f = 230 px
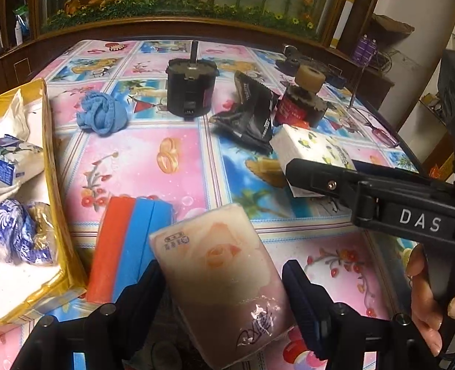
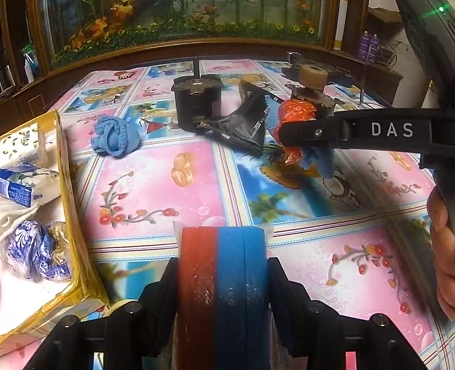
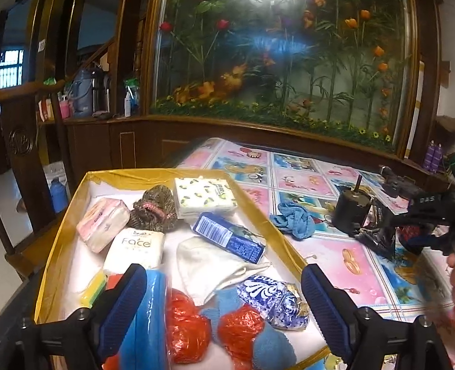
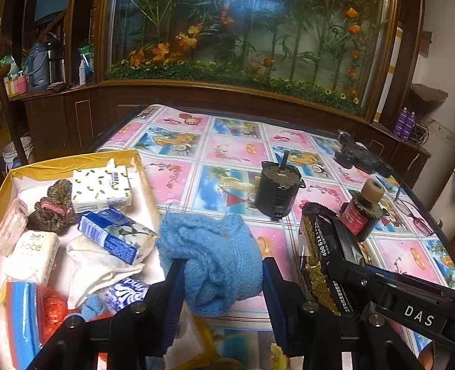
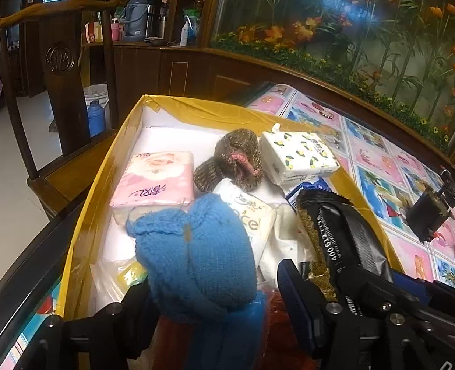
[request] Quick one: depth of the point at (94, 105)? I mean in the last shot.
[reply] 50.6 inches
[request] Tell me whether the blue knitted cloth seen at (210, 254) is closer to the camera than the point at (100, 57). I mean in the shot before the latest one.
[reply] yes
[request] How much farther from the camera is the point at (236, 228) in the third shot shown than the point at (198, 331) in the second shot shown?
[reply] 5.5 inches
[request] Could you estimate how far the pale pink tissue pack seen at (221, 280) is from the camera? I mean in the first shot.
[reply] 4.0 inches
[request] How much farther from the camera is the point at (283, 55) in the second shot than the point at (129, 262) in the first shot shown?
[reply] 41.7 inches
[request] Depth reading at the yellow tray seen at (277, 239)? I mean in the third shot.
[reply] 9.6 inches
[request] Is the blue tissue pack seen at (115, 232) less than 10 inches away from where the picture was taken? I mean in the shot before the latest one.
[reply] yes
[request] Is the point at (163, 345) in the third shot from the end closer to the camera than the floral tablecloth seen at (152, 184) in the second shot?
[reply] yes
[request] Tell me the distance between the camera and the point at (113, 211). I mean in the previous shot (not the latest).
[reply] 9.2 inches
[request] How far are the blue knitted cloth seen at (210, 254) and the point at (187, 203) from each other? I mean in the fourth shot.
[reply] 9.2 inches
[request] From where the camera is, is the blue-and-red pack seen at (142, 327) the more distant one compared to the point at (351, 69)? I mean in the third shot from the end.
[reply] no
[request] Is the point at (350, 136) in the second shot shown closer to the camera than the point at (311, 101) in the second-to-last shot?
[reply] yes
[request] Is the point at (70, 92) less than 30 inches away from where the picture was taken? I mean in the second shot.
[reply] yes
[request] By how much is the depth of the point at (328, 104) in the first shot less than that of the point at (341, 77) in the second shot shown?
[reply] 2.9 inches
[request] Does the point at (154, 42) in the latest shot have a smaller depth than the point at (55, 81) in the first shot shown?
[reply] no
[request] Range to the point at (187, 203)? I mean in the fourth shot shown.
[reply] 12.9 inches
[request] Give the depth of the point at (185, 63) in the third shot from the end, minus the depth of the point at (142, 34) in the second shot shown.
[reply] 11.3 inches
